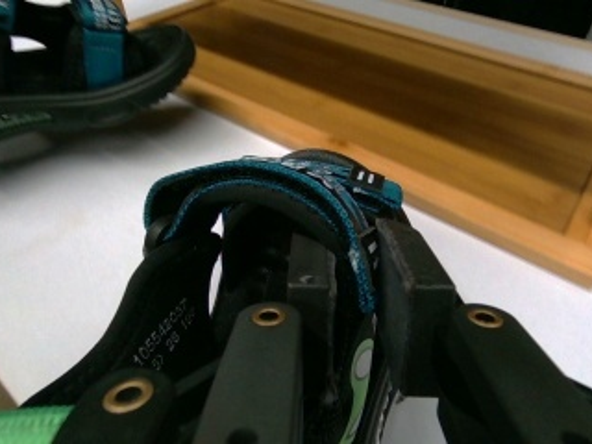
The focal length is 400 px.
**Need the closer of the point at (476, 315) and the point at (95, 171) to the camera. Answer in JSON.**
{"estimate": "point at (476, 315)"}

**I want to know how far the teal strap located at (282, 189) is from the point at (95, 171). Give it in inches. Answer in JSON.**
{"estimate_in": 8.7}

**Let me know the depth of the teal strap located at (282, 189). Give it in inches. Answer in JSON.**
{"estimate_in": 3.5}

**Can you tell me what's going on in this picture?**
A dark gripper is closed around the strap of a black and teal sandal on a white surface, with another sandal and a wooden tray or box nearby.

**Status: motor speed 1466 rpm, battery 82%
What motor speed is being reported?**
1466 rpm

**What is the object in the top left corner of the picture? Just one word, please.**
Sandal

